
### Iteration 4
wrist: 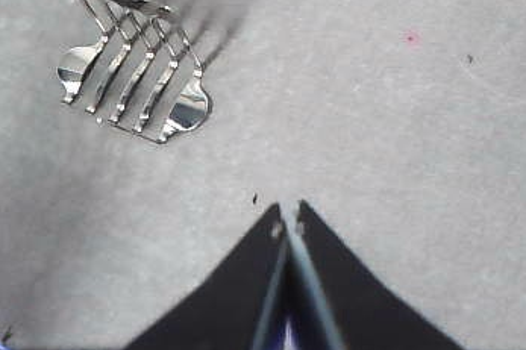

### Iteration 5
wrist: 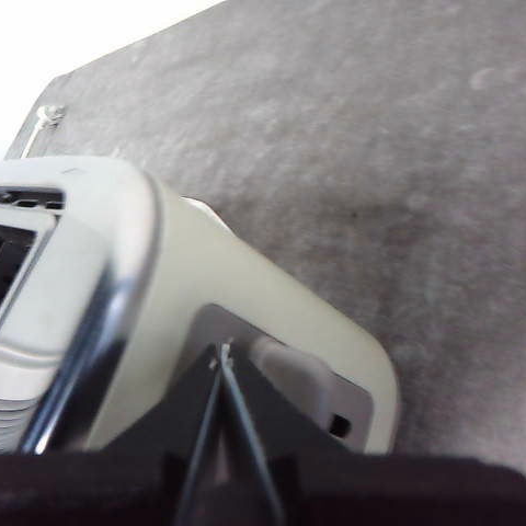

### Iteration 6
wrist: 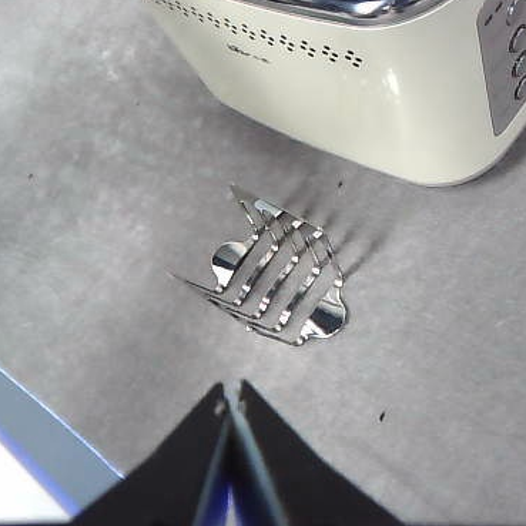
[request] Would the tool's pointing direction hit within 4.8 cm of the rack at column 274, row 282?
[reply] no
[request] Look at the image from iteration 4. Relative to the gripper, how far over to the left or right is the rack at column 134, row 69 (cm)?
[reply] 10 cm to the left
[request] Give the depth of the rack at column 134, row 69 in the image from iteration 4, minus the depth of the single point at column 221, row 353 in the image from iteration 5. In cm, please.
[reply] 32 cm
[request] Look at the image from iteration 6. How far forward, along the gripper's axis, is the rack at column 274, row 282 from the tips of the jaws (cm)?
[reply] approx. 31 cm
